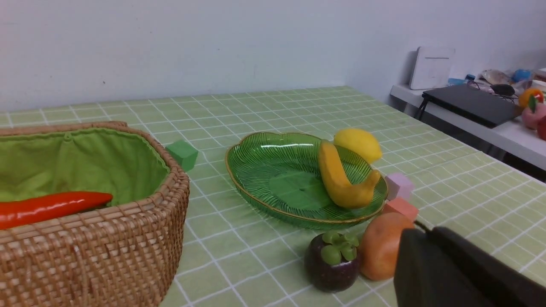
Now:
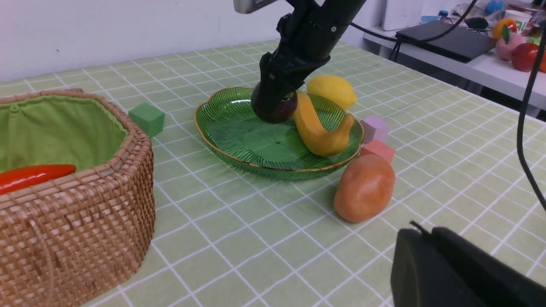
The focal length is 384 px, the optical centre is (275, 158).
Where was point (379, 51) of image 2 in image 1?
[404, 108]
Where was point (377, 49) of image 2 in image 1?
[403, 106]
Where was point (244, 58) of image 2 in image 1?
[275, 104]
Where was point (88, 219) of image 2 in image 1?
[124, 249]
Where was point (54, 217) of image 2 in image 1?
[96, 244]
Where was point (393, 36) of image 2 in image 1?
[420, 95]
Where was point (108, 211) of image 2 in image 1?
[144, 244]
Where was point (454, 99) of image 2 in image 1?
[478, 163]
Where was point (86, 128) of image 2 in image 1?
[128, 161]
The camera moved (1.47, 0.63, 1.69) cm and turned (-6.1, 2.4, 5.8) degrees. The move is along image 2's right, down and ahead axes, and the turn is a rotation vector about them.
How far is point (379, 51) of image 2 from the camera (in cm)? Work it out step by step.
In image 1: (404, 108)
Lens distortion: small
Without the rotation = (404, 108) rotated by (6.1, -2.4, -5.8) degrees = (381, 54)
Shift in y = 54 - 51 = 3 px, too small to triangulate
Depth ≈ 129.2 cm
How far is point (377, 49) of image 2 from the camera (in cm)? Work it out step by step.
In image 1: (403, 106)
Lens distortion: small
Without the rotation = (403, 106) rotated by (6.1, -2.4, -5.8) degrees = (380, 53)
Shift in y = 53 - 49 = 4 px, too small to triangulate
Depth ≈ 129.5 cm
